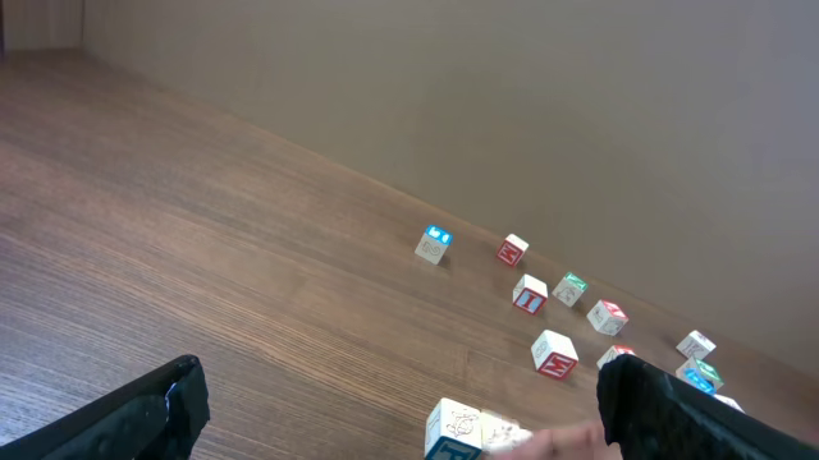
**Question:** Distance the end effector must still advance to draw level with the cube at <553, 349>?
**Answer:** Something like 0.237 m.

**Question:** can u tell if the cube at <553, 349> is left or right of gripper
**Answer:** Right for the cube at <553, 349>.

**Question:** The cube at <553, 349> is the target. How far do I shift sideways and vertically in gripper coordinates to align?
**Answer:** It's 0.137 m right and 0.206 m down in the gripper's frame.

